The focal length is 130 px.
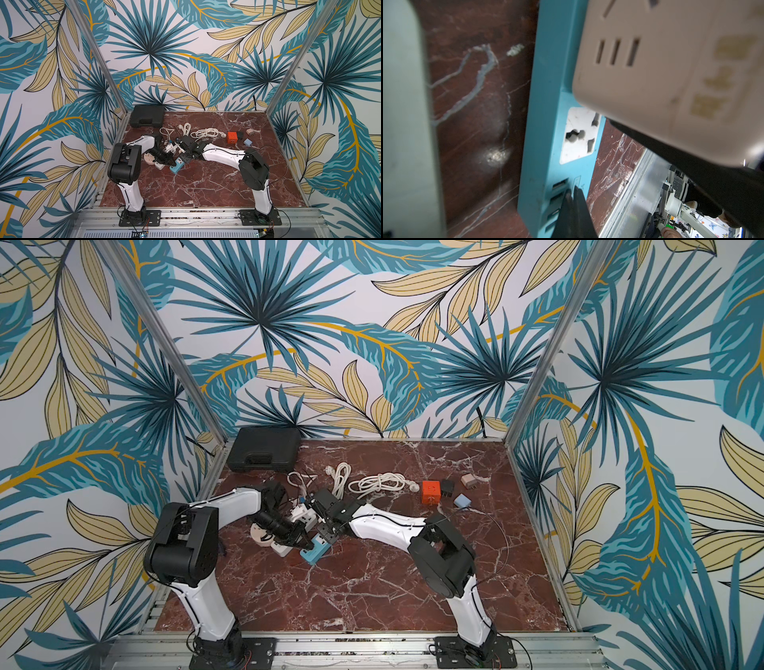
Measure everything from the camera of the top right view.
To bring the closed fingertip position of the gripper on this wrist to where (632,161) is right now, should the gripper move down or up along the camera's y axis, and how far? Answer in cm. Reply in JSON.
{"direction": "down", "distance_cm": 3.7}

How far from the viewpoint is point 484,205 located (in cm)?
8.8

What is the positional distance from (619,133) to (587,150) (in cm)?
12.8

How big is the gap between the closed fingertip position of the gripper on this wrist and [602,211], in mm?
184

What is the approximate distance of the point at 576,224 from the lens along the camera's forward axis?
65 mm

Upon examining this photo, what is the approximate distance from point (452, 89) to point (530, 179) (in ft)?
0.211

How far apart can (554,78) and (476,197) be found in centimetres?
8.5

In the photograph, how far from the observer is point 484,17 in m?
0.067

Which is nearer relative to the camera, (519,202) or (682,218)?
(519,202)

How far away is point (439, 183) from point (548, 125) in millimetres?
62

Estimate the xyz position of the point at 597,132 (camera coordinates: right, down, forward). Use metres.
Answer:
(0.018, 0.010, 0.096)

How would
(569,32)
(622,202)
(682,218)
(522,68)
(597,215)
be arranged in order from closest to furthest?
(569,32) < (522,68) < (597,215) < (622,202) < (682,218)

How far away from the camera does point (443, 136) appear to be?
0.218 ft

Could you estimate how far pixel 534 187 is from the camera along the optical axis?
8.6 centimetres

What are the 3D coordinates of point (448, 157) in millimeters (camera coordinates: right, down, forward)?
(-65, 19, 69)

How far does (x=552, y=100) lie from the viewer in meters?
0.071

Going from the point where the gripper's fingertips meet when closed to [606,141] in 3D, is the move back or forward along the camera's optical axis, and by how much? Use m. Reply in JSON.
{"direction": "forward", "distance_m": 0.091}

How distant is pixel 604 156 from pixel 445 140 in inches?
6.83

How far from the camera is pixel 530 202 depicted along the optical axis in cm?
9.1

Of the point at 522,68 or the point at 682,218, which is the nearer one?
the point at 522,68

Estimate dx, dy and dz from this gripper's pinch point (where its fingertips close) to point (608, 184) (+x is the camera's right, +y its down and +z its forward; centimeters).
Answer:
(6.2, 5.5, 13.3)

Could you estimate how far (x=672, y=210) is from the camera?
2.848 ft

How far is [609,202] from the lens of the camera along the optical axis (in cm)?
25.0

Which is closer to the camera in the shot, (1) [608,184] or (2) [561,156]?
(2) [561,156]

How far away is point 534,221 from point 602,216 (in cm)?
19.9

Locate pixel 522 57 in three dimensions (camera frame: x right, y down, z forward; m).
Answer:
(-0.032, -0.036, 0.084)

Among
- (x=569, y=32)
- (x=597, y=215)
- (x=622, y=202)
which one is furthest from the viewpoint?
(x=622, y=202)
